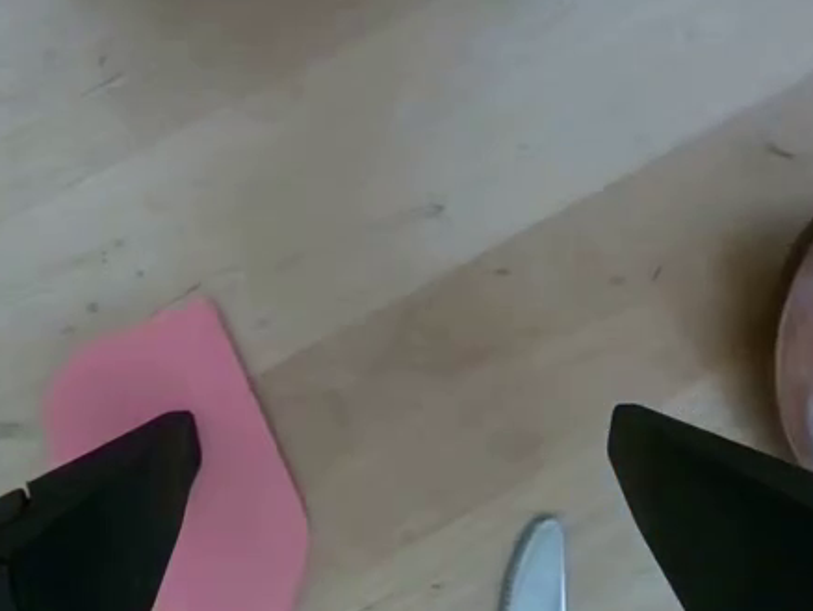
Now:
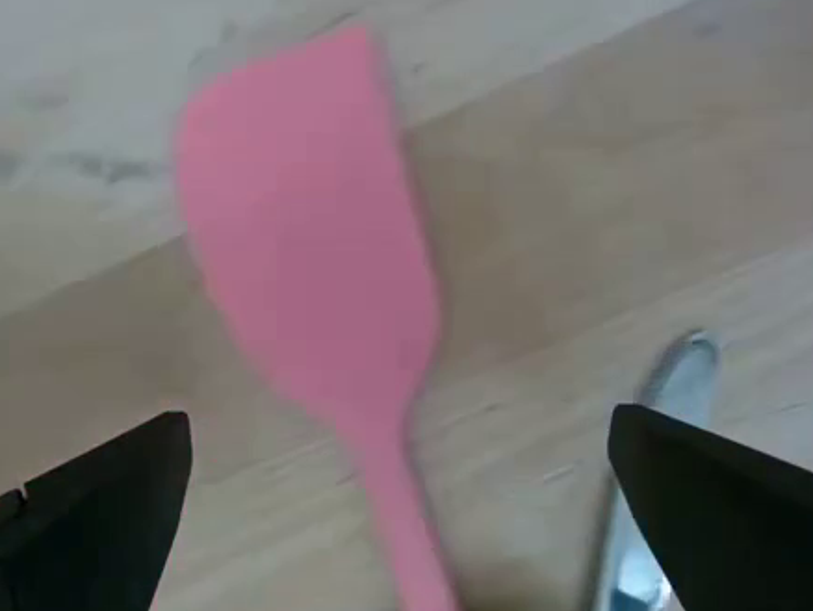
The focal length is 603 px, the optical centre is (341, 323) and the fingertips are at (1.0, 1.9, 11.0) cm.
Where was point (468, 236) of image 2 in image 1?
[323, 458]
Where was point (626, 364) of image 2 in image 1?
[486, 551]
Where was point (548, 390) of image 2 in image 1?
[418, 584]
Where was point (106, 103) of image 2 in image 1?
out of view
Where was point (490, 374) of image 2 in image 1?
[362, 576]
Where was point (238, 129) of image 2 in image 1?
[107, 385]
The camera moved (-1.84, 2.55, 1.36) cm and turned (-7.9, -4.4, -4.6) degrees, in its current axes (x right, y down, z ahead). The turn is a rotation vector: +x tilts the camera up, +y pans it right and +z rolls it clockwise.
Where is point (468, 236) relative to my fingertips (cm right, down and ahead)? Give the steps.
Match in image 1: (323, 458)
Lens distortion: small
Without the rotation = (323, 458) rotated by (7.9, 4.4, 4.6) degrees = (362, 373)
Parallax in y = 373 - 236 = 137 px
Pixels from centre = 373 - 323 = 50 px
Depth = (focal length * move down - pixels from centre * move ahead) / parallax = (603 * 2.55 - 50 * 1.36) / 137 = (1537.65 - 68) / 137 = 1469.65 / 137 = 10.7 cm
Right of the camera = (x - centre x) * depth / focal length = (468 - 341) * 10.7 / 603 = 2.3 cm
Down from the camera = (y - centre y) * depth / focal length = (236 - 323) * 10.7 / 603 = -1.5 cm
Offset = (right, down, depth) - fingertips = (2.3, -1.5, 10.7) - (1.0, 1.9, 11.0) = (1.3, -3.4, -0.3) cm
If I closed now, would that point be between the fingertips? no
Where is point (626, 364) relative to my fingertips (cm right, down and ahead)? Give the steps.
Match in image 1: (486, 551)
Lens distortion: small
Without the rotation = (486, 551) rotated by (7.9, 4.4, 4.6) degrees = (513, 476)
Parallax in x = 513 - 626 = -113 px
Pixels from centre = 513 - 341 = 172 px
Depth = (focal length * move right - pixels from centre * move ahead) / parallax = (603 * (-1.84) - 172 * 1.36) / (-113) = (-1109.52 - 233.92) / (-113) = -1343.44 / (-113) = 11.9 cm
Right of the camera = (x - centre x) * depth / focal length = (626 - 341) * 11.9 / 603 = 5.6 cm
Down from the camera = (y - centre y) * depth / focal length = (364 - 323) * 11.9 / 603 = 0.8 cm
Offset = (right, down, depth) - fingertips = (5.6, 0.8, 11.9) - (1.0, 1.9, 11.0) = (4.6, -1.1, 0.9) cm
If I closed now, would that point be between the fingertips? maybe
